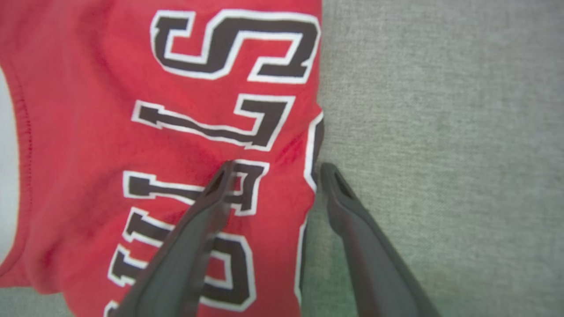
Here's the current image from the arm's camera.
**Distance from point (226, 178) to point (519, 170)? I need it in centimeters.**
12.4 centimeters

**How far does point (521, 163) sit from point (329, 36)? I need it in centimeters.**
10.1 centimeters

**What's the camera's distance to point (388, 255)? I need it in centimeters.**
6.4 centimeters

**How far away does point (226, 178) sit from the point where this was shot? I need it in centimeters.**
9.0 centimeters

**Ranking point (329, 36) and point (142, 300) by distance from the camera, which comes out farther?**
point (329, 36)

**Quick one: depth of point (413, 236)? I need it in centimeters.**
9.0 centimeters

